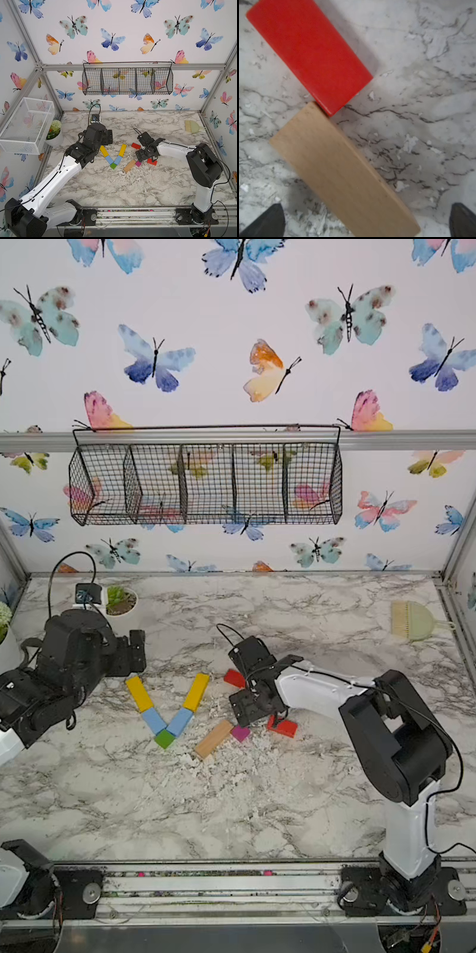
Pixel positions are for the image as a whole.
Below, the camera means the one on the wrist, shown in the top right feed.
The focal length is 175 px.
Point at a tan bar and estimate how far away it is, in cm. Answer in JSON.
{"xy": [343, 177], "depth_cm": 8.9}
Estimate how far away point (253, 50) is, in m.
0.10
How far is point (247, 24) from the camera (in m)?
0.10
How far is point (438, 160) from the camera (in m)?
0.11
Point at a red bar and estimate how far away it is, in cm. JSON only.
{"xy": [309, 42], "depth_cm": 8.4}
